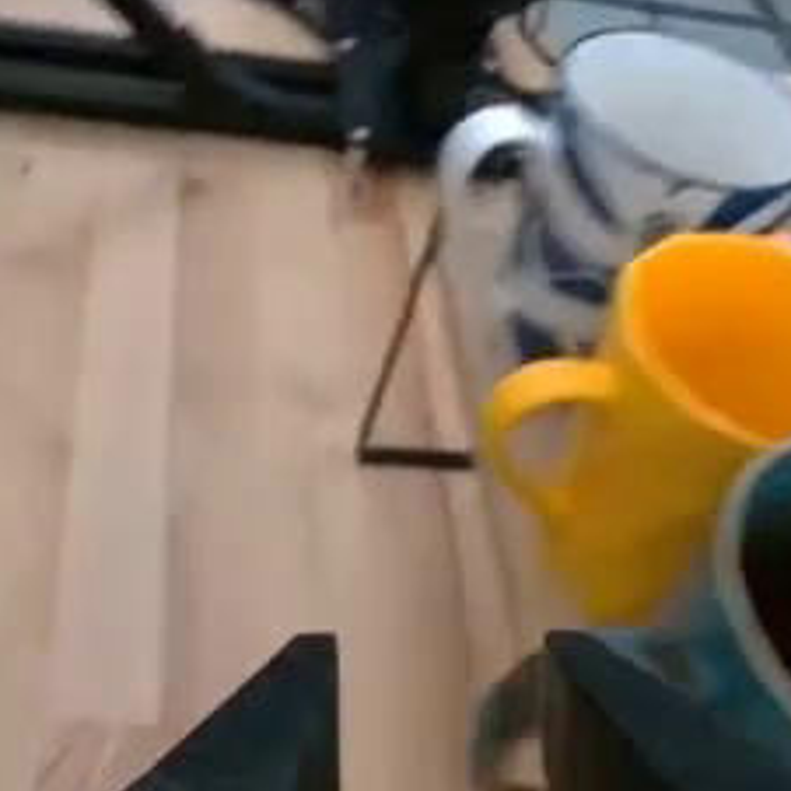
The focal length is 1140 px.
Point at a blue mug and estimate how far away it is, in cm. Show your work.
Location: (677, 138)
Edge pixels: (515, 239), (767, 74)
Size in pixels = sqrt((767 - 515)**2 + (239 - 74)**2) = 301 px
Physical size ~ 9.6 cm
Distance from the camera = focal length * physical size / size in pixels = 1140 * 9.6 / 301 = 36.4 cm
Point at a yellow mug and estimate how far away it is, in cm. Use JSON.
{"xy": [761, 351], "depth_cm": 33.4}
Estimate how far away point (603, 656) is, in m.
0.100
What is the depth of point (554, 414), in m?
0.313
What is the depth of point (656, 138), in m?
0.333
